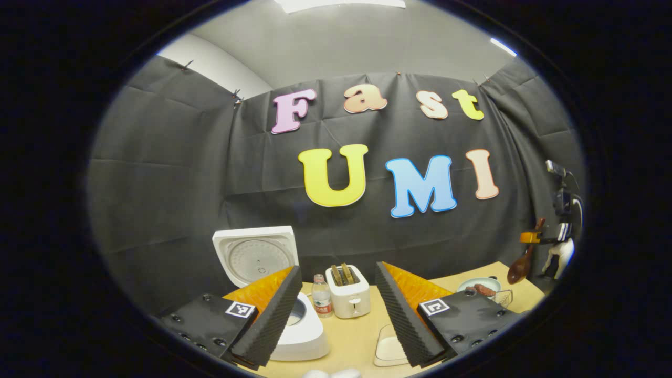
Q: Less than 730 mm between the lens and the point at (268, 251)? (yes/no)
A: Yes
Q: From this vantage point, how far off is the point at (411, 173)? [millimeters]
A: 777 mm
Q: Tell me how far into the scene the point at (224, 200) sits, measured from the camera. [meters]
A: 0.909 m
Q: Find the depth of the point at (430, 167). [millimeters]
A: 755 mm
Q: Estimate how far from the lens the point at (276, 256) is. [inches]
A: 18.9 in
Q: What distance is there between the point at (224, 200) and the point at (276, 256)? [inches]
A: 27.3 in
